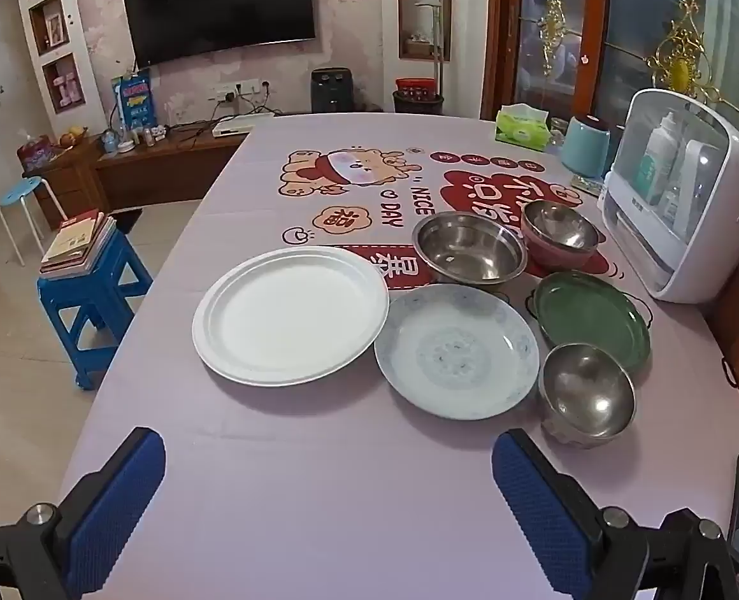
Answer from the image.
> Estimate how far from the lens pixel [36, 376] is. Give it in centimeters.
120.3 centimeters
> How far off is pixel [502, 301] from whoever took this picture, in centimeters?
44.2 centimeters
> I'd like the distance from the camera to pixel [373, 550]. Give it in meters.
0.274 meters
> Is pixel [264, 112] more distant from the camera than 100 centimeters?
yep
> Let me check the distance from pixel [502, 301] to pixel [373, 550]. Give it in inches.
11.9 inches
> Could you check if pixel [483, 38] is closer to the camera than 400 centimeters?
yep
